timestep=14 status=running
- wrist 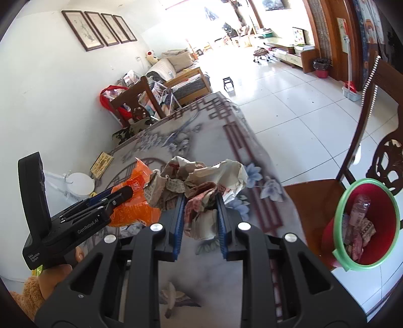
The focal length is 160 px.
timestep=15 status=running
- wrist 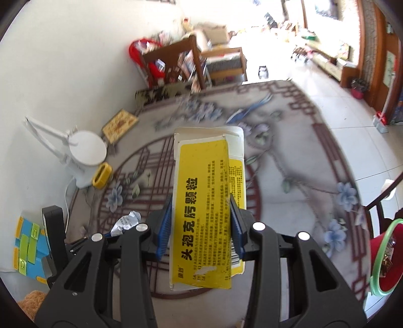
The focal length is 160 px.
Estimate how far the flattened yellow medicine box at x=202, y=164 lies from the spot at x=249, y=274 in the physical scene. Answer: 22.2 centimetres.
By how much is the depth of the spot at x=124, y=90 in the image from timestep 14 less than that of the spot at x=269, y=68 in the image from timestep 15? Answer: 85.3 centimetres.
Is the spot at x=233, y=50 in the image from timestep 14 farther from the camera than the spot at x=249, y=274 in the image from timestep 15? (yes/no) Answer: Yes.
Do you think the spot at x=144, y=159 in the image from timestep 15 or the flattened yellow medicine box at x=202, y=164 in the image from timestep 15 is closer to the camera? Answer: The flattened yellow medicine box at x=202, y=164 in the image from timestep 15.
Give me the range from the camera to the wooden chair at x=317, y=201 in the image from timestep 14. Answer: 48.6 centimetres.
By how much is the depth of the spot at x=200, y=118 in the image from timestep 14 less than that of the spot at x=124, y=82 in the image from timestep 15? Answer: 24.3 centimetres.
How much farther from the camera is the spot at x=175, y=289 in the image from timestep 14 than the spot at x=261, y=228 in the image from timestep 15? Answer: 16.3 centimetres.
